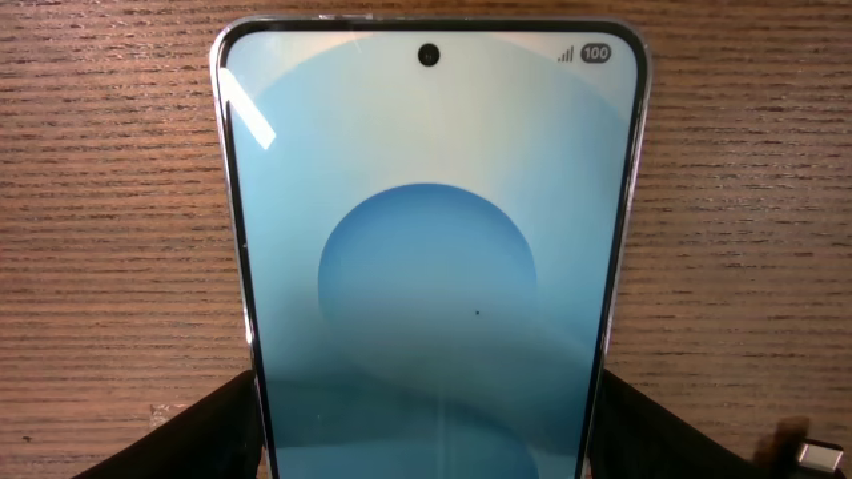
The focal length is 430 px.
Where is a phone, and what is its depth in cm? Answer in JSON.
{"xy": [430, 137], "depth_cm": 7.3}
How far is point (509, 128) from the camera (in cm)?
7.2
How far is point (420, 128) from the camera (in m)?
0.07
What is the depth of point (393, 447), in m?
0.09
